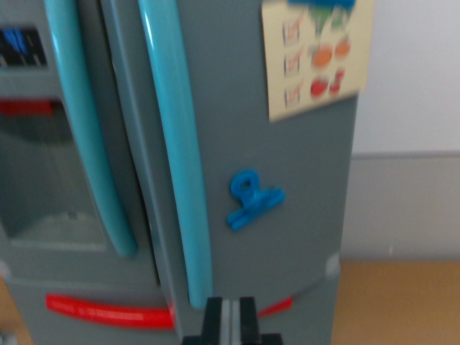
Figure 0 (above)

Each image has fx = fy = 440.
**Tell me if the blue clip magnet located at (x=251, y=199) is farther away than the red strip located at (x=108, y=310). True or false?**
False.

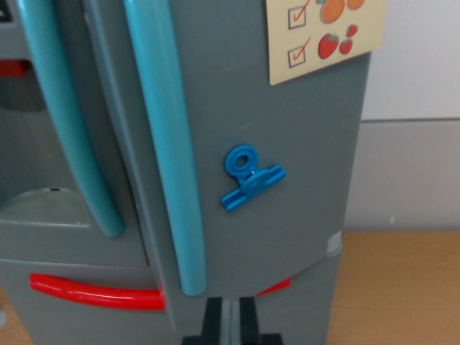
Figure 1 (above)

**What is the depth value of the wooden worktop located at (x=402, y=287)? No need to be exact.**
I'd estimate 22 inches.

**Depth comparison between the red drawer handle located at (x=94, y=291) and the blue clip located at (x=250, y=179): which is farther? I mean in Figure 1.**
My answer is the red drawer handle.

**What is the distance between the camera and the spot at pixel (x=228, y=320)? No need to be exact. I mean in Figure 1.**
6 inches from the camera.

